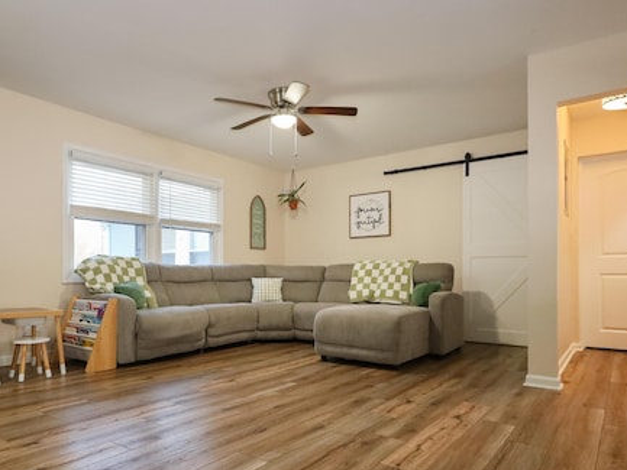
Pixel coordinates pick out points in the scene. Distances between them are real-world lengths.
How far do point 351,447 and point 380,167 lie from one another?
455cm

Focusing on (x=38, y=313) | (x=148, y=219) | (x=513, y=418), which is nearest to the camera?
(x=513, y=418)

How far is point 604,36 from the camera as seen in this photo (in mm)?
3038

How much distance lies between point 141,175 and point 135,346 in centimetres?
206

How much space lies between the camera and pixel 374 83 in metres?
3.65

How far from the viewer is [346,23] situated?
276cm

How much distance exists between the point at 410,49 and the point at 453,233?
2.78 m

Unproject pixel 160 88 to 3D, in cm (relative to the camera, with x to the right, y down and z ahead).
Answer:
(-131, -123, 359)

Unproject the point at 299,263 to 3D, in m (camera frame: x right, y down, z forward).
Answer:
(-0.25, 0.47, 6.58)

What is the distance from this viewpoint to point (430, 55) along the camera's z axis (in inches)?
126

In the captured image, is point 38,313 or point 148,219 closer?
point 38,313

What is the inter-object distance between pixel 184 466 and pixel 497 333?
420cm

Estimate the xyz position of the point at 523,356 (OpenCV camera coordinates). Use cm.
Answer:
(199, 118, 419)

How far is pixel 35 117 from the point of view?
3.73 metres

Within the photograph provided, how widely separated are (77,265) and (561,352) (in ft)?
14.3

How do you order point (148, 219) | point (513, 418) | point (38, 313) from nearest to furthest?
point (513, 418)
point (38, 313)
point (148, 219)

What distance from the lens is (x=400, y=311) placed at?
366cm

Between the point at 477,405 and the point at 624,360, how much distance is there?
232cm

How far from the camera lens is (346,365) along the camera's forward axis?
3.64 meters

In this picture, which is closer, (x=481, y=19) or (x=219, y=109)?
(x=481, y=19)

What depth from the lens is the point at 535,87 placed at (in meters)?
3.26

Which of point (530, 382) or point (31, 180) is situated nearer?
point (530, 382)

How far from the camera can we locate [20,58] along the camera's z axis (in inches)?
119
